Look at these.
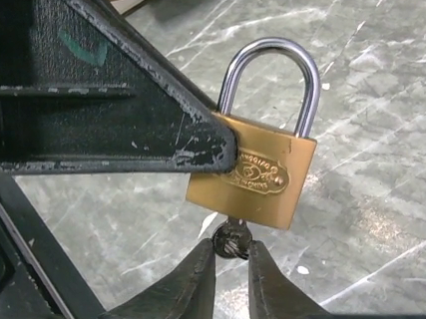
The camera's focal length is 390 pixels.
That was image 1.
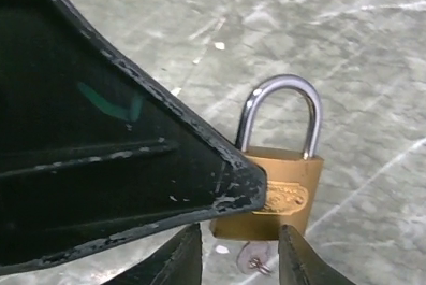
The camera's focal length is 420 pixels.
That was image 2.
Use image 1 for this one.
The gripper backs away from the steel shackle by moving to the left.
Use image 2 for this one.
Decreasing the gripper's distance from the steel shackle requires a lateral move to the right.
